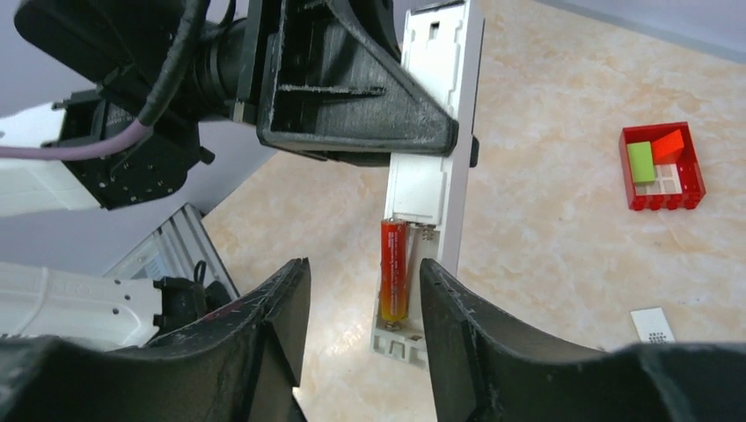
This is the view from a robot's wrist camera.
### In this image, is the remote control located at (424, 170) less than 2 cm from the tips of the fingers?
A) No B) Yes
A)

